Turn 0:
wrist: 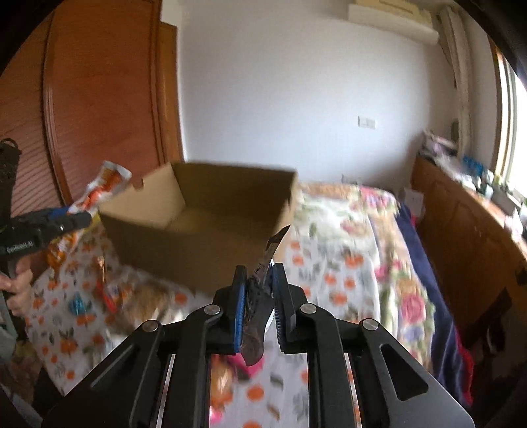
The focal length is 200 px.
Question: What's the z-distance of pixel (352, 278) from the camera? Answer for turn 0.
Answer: approximately 305 millimetres

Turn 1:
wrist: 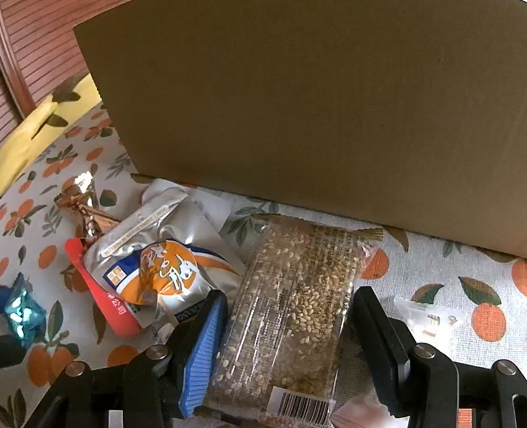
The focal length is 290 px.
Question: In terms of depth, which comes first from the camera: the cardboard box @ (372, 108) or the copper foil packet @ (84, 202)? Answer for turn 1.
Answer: the cardboard box

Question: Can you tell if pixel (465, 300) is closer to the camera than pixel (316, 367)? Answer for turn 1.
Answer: no

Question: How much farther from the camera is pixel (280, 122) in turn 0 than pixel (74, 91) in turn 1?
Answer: 1292 millimetres

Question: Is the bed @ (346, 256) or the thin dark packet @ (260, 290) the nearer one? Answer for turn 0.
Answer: the thin dark packet

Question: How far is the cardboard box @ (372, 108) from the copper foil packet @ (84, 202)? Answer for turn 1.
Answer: approximately 174 millimetres

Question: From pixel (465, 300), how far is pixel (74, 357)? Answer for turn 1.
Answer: approximately 198 millimetres

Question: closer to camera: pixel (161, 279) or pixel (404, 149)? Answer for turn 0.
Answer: pixel (161, 279)

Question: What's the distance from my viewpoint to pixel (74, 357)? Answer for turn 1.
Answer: approximately 116 millimetres

